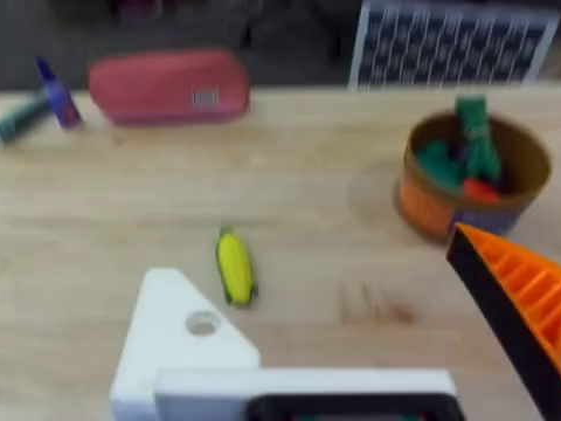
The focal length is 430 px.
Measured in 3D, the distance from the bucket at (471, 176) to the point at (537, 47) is 1313mm.
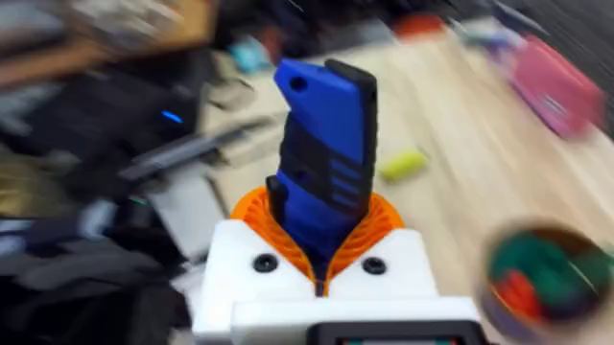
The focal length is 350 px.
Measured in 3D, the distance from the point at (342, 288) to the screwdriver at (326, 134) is 66mm.
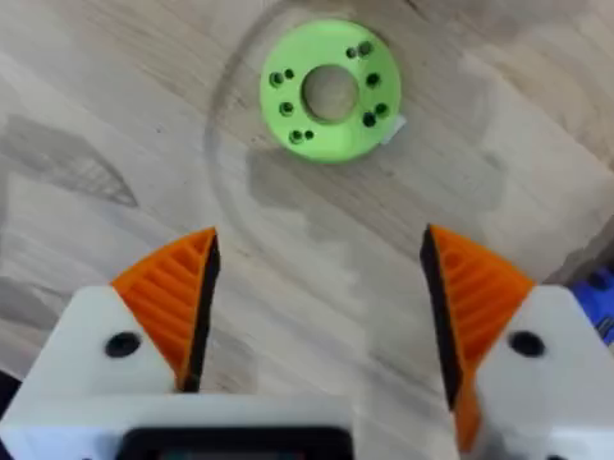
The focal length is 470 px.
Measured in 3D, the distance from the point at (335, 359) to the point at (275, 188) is 161mm.
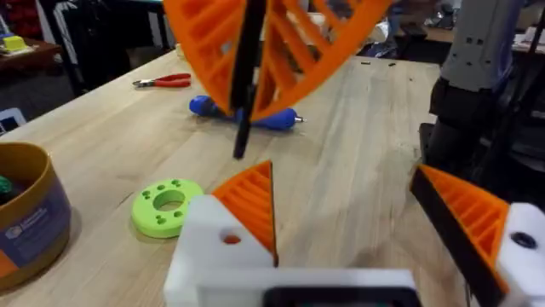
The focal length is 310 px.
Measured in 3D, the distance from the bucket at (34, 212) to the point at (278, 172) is 289mm.
